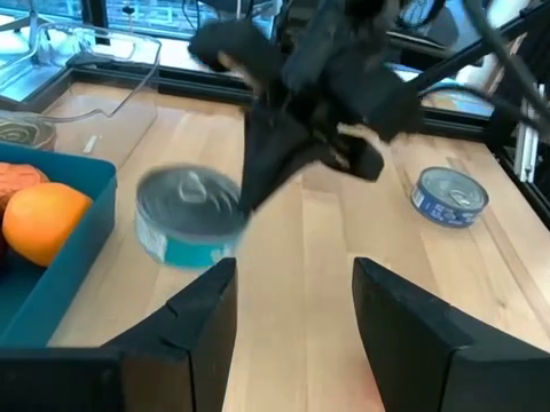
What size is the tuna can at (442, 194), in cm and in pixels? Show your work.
Actual size ≈ 8.2 cm
Edge pixels: (417, 182), (479, 213)
Size in pixels = √((479 − 417)² + (213 − 182)²) = 69 px
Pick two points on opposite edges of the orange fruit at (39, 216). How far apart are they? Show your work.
Actual size ≈ 6.8 cm
Edge pixels: (16, 251), (62, 184)
Size in pixels = √((62 − 16)² + (251 − 184)²) = 81 px
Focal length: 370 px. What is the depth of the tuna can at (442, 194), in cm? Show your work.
Distance from the camera = focal length × actual size ÷ size in pixels = 370 × 8.2 ÷ 69 = 44.0 cm
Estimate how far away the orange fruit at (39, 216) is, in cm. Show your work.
Distance from the camera = focal length × actual size ÷ size in pixels = 370 × 6.8 ÷ 81 = 31.1 cm
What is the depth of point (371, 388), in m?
0.30
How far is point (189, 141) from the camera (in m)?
0.54
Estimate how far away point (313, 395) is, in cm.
28.7
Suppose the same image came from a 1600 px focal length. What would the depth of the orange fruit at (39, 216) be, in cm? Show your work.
Distance from the camera = focal length × actual size ÷ size in pixels = 1600 × 6.8 ÷ 81 = 134.3 cm
